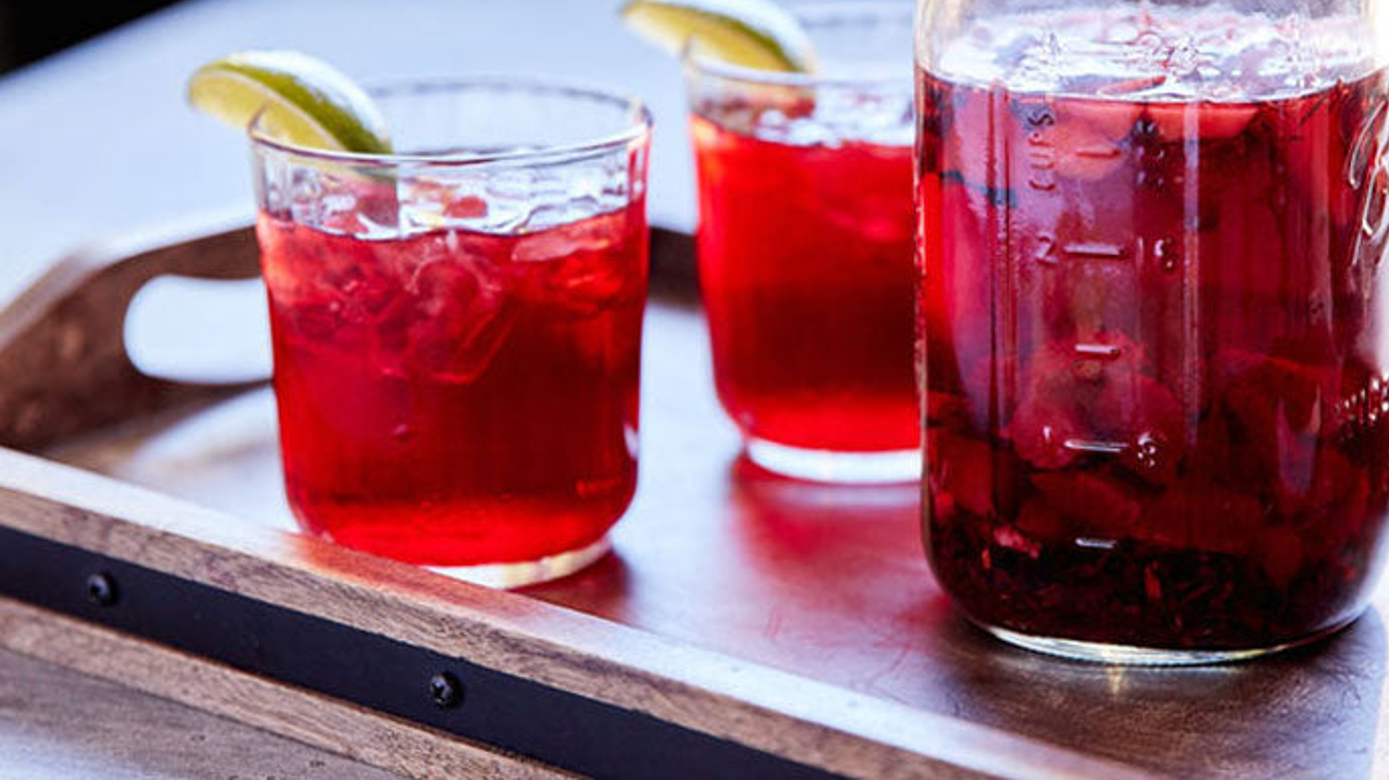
Can you estimate how wide the drinking glass at (461, 326) actually is? Tell me briefly.
=> Probably around 77 millimetres.
What's the real length of the second drinking glass at (813, 249), longest dimension? Tell me briefly.
=> My estimate is 105 millimetres.
What's the depth to the second drinking glass at (813, 249)? Tell me briefly.
=> The camera is 847 millimetres from the second drinking glass at (813, 249).
